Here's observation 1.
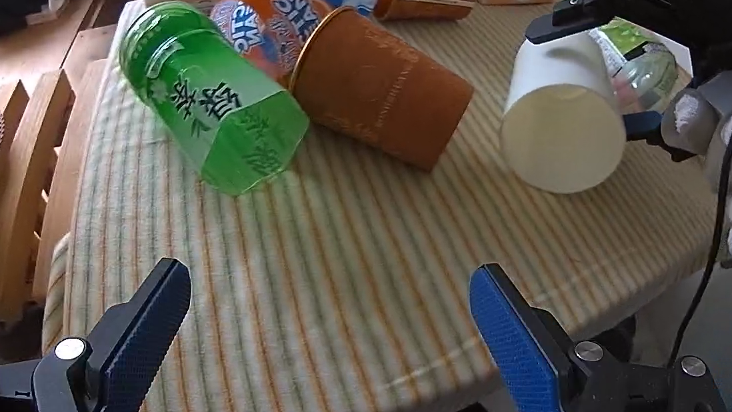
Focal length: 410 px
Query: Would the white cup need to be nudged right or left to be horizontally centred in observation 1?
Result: Left
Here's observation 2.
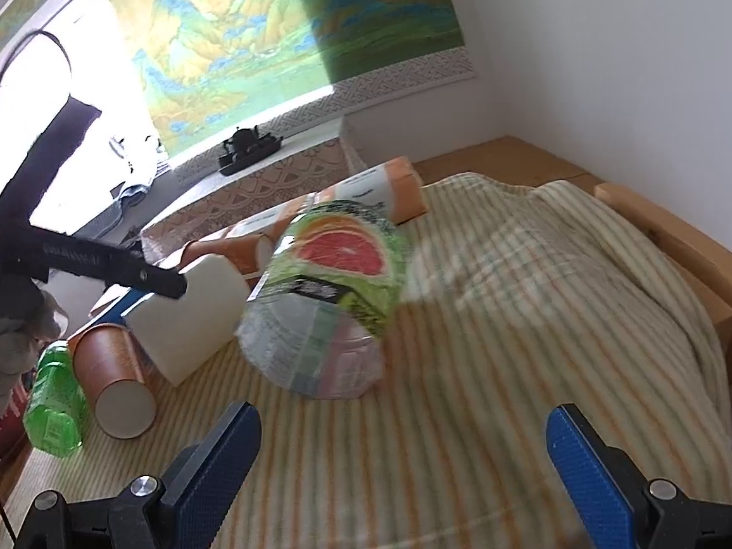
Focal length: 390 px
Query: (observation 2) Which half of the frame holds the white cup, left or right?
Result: Left
